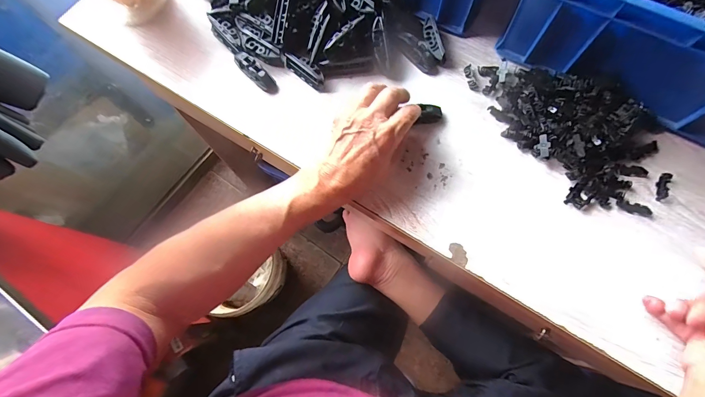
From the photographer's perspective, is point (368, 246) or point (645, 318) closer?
point (645, 318)

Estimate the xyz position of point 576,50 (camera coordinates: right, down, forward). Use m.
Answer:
(0.275, -0.181, 0.398)

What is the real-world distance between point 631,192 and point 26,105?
0.88 metres

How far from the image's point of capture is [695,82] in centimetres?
37.1

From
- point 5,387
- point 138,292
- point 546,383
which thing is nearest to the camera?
point 5,387

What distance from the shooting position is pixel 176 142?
1.24 meters

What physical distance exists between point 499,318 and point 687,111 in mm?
350

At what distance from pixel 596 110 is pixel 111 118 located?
1272 millimetres

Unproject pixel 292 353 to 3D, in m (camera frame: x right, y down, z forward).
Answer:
(-0.084, 0.217, 0.454)

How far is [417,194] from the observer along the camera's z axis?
0.38 m

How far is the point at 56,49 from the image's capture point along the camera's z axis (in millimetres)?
722

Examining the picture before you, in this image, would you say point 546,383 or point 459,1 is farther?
point 546,383

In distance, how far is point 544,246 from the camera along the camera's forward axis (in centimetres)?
36.6

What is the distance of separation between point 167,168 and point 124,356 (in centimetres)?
119.9

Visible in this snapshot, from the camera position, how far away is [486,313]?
0.50 metres

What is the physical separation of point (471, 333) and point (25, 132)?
0.77 meters

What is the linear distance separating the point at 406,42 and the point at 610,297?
380mm

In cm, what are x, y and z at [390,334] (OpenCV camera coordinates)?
(6.6, 23.7, 56.7)

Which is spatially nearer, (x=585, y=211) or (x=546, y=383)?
(x=585, y=211)

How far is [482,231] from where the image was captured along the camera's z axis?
0.37 metres

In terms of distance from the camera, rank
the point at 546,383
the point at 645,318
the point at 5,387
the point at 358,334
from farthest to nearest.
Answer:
the point at 358,334 > the point at 546,383 > the point at 645,318 > the point at 5,387

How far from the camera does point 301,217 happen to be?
341mm

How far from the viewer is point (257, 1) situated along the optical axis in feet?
1.43
